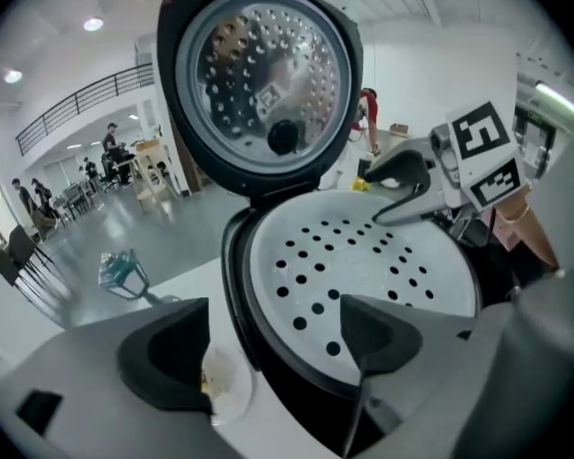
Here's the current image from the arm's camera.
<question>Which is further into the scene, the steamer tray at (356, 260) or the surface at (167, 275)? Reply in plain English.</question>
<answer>The surface at (167, 275), it's more distant.</answer>
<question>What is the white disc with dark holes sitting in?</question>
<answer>The open black cooker</answer>
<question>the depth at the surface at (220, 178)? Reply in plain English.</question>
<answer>5.9 inches.</answer>
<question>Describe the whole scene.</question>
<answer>A gripper camera looks at an open black cooker on a white surface, with a white perforated tray in it and its shiny lid raised. Another gripper carrying black-and-white square markers reaches in from the right. Behind is a bright, open room with a grey floor, chairs, people and an upper level with a dark railing.</answer>
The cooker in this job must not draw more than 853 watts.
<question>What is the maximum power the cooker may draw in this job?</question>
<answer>853 watts</answer>
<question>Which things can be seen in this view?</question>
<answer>An open cooker with a raised lid, a white perforated tray, gripper jaws, square black-and-white markers, chairs, a railing and several people.</answer>
